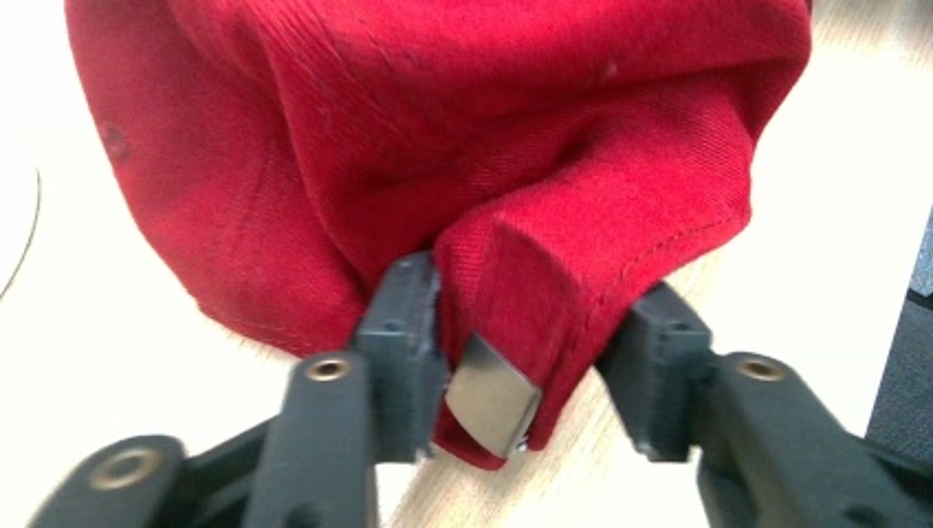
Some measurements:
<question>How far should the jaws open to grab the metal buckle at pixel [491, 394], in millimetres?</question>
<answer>17</answer>
